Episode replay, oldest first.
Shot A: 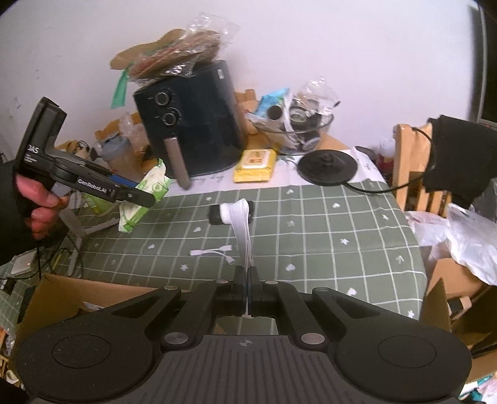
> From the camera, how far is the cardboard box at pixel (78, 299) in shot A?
about 10.1 inches
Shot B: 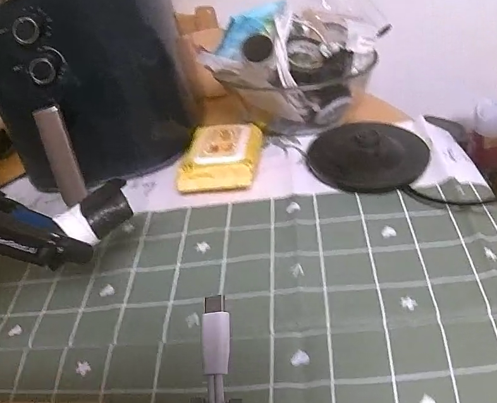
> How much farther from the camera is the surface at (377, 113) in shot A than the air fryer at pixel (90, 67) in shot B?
7.8 inches
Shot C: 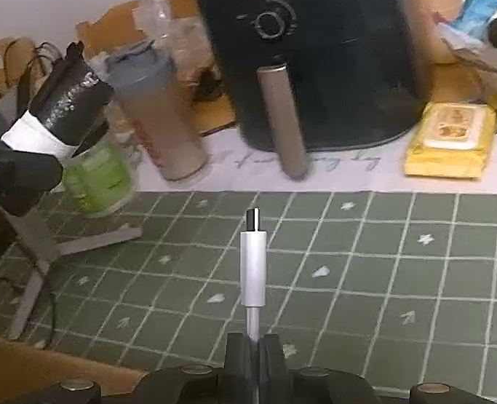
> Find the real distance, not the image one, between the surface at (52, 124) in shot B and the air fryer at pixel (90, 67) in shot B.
about 3.3 inches
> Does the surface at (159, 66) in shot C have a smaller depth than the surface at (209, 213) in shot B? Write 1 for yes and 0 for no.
0
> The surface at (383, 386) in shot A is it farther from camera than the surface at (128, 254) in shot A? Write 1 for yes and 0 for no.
0
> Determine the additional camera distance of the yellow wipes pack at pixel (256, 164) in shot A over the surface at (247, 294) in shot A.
about 18.0 inches
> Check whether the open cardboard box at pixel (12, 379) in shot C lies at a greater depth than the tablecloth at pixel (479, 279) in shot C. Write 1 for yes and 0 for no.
0
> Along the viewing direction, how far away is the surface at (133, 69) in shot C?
about 25.2 inches
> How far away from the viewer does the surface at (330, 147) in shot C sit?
about 26.9 inches
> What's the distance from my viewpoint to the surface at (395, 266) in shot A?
about 12.8 inches
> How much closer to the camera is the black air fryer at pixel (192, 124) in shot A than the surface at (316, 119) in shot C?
5.2 inches
